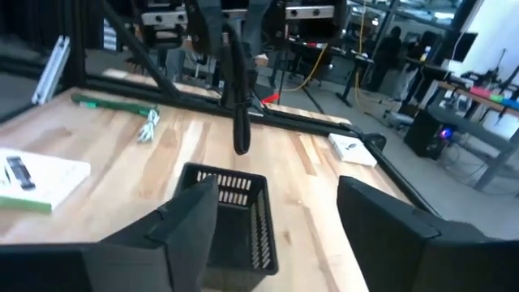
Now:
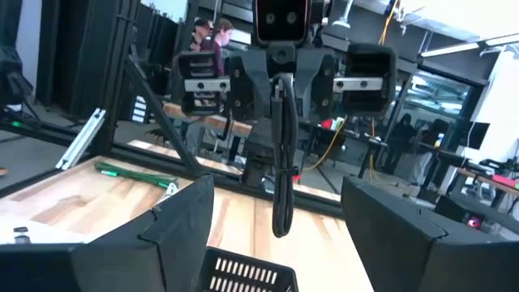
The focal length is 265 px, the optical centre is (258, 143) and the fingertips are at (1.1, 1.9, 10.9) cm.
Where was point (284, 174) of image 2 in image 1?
[240, 108]
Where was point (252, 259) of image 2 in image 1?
[229, 171]
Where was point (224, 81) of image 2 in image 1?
[181, 13]
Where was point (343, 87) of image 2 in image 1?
[297, 15]
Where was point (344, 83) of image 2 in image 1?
[297, 11]
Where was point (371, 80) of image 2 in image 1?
[324, 8]
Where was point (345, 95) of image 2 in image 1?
[300, 22]
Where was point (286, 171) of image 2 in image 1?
[241, 104]
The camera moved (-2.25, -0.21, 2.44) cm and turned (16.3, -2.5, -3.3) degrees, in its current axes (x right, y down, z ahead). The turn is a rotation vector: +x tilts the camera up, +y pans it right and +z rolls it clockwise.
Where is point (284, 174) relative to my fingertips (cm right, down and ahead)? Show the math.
In image 1: (240, 108)
Lens distortion: small
Corrected for the turn = (240, 108) rotated by (-16.3, 2.5, 3.3) degrees = (251, 183)
Parallax in x = 251 − 284 = -33 px
Pixels from centre = 251 − 258 = -7 px
Depth = (focal length × move right − pixels from centre × move ahead) ÷ parallax = (265 × (-2.25) − (-7) × 2.44) ÷ (-33) = (-596.25 − (-17.08)) ÷ (-33) = -579.17 ÷ (-33) = 17.6 cm
Right of the camera = (x − centre x) × depth ÷ focal length = (284 − 258) × 17.6 ÷ 265 = 1.7 cm
Down from the camera = (y − centre y) × depth ÷ focal length = (174 − 143) × 17.6 ÷ 265 = 2.1 cm
Offset = (right, down, depth) − fingertips = (1.7, 2.1, 17.6) − (1.1, 1.9, 10.9) = (0.6, 0.2, 6.7) cm
Would the fingertips close on that exact spot? no
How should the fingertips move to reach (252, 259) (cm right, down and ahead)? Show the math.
In image 1: (229, 171)
Lens distortion: small
Corrected for the turn = (229, 171) rotated by (-16.3, 2.5, 3.3) degrees = (235, 250)
Parallax in x = 235 − 252 = -17 px
Pixels from centre = 235 − 258 = -23 px
Depth = (focal length × move right − pixels from centre × move ahead) ÷ parallax = (265 × (-2.25) − (-23) × 2.44) ÷ (-17) = (-596.25 − (-56.12)) ÷ (-17) = -540.13 ÷ (-17) = 31.8 cm
Right of the camera ≈ -0.7 cm
Down from the camera ≈ 14.1 cm
Offset = (right, down, depth) − fingertips = (-0.7, 14.1, 31.8) − (1.1, 1.9, 10.9) = (-1.8, 12.2, 20.9) cm
Would the fingertips close on that exact spot? no
